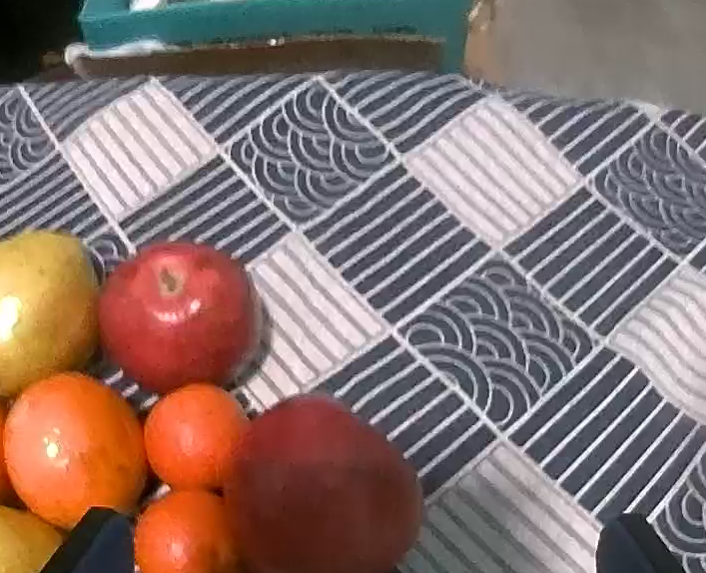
What's the depth of the spot at pixel (700,205) in this frame?
Answer:
Approximately 12.6 inches.
Please estimate how far the spot at pixel (700,205) lies from the spot at pixel (455,256).
Answer:
roughly 6.1 inches
Compare the depth of the spot at pixel (622,373) and the spot at pixel (666,156). Which is farther?
Answer:
The spot at pixel (666,156), by depth.
how far away is the spot at pixel (455,256) from the camera in this shot
Answer:
About 12.5 inches.
Please tell me the depth of the spot at pixel (583,308) as seen from the camera.
Answer:
Around 11.7 inches.
Is the separation between the spot at pixel (266,359) and the camera under 30 inches? True or false?
Answer:
true
Give the depth of the spot at pixel (592,434) relative to the camera.
Answer:
Looks like 10.2 inches.
